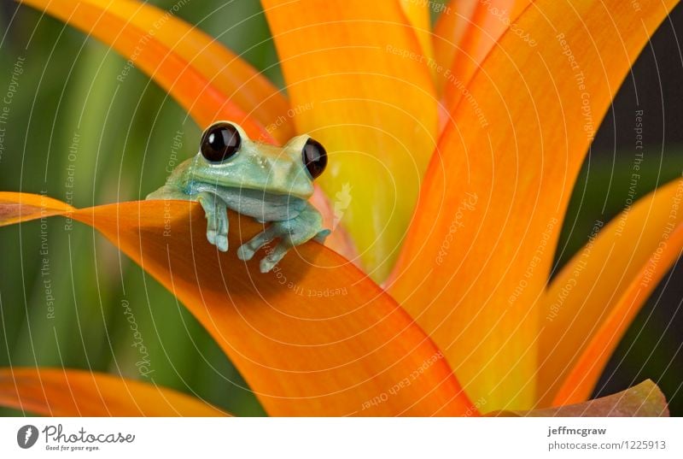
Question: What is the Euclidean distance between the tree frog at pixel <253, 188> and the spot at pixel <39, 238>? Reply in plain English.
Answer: The real-world distance between the tree frog at pixel <253, 188> and the spot at pixel <39, 238> is approximately 0.042 metres.

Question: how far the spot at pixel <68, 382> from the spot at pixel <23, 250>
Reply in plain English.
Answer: The 3D distance between the spot at pixel <68, 382> and the spot at pixel <23, 250> comes to 0.022 metres.

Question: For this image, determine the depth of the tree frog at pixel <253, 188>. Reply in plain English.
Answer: The picture puts the tree frog at pixel <253, 188> at a depth of 0.161 metres.

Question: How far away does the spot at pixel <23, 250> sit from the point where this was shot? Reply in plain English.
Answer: From the lens, the spot at pixel <23, 250> is about 0.183 metres away.

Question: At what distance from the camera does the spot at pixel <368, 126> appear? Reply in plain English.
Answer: Measured from the camera, the spot at pixel <368, 126> is 0.188 metres away.

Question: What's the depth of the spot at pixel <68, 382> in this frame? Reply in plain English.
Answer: Judging by eye, the spot at pixel <68, 382> is 0.182 metres from the camera.

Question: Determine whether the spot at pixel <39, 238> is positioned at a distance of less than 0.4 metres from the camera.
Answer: Yes

